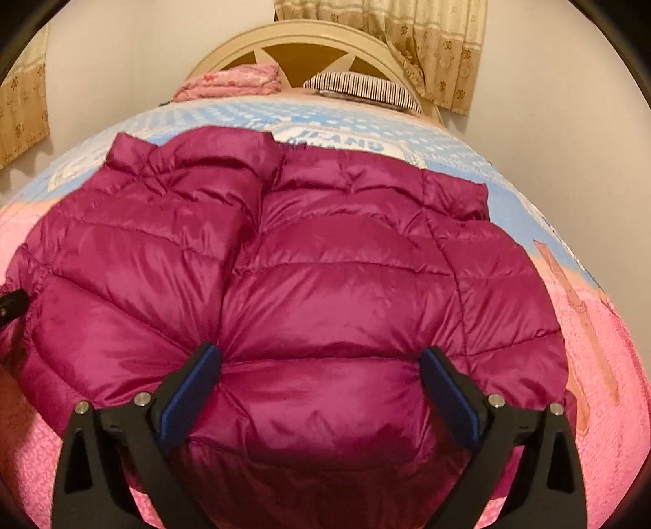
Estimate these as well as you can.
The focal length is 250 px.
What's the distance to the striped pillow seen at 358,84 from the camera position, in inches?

42.9 inches

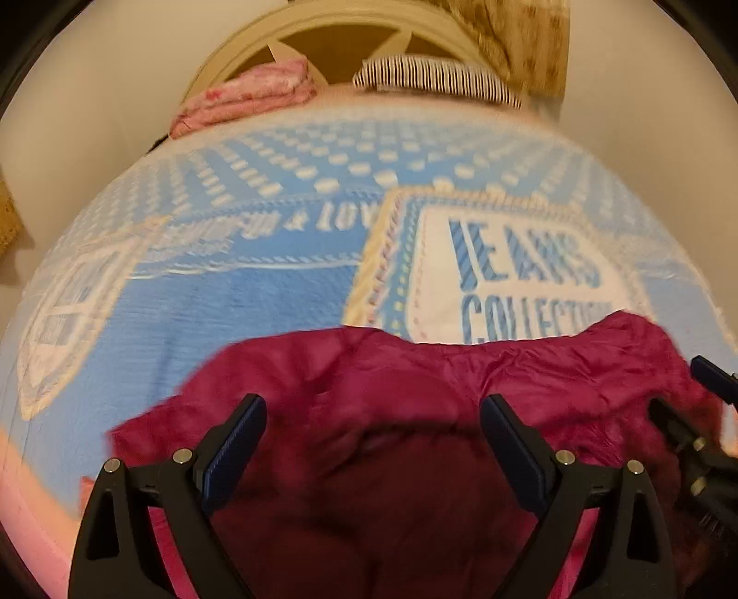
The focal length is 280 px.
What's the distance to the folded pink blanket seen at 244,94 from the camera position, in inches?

27.1 inches

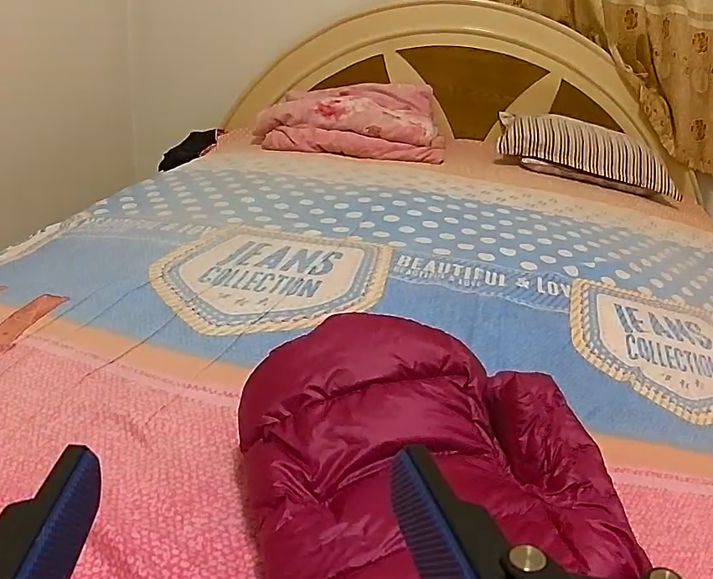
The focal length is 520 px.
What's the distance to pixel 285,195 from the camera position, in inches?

41.5 inches

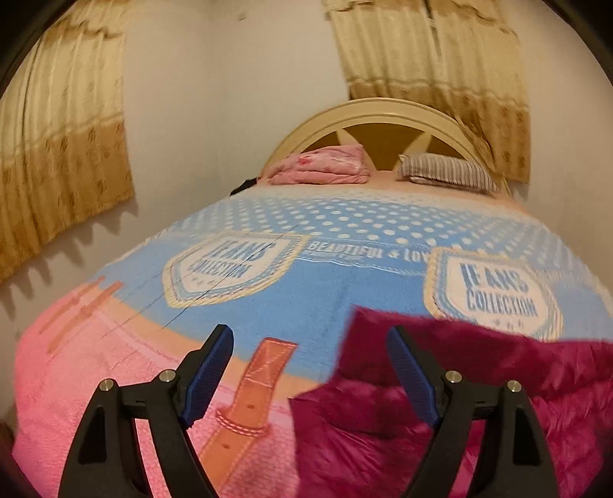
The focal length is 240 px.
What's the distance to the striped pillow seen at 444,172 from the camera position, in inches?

43.0 inches

